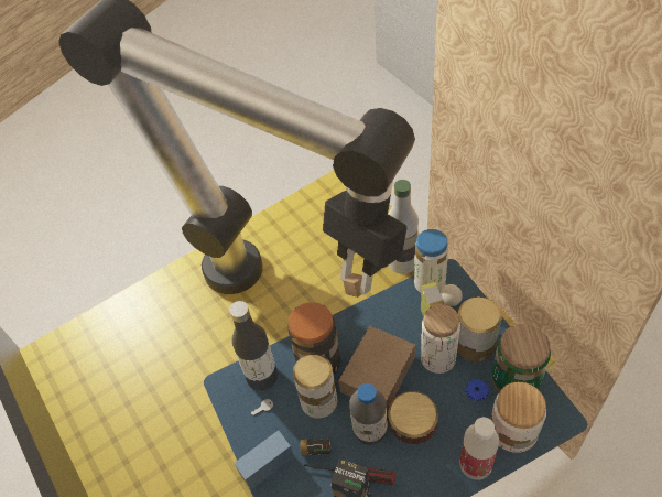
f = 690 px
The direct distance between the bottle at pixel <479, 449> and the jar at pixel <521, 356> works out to 172 mm.
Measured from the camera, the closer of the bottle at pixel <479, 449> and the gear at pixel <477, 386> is the bottle.
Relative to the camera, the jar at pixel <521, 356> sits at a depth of 1121 mm.
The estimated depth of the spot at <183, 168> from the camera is 1175 mm.
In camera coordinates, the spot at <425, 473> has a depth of 1145 mm.
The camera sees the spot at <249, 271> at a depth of 1387 mm.
